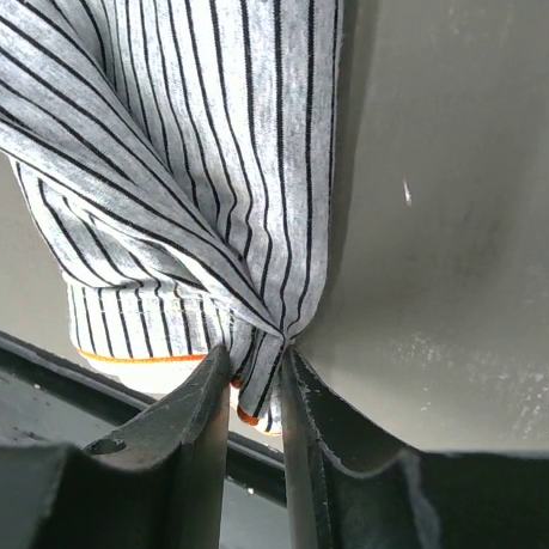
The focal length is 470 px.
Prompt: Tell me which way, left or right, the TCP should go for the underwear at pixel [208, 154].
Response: Left

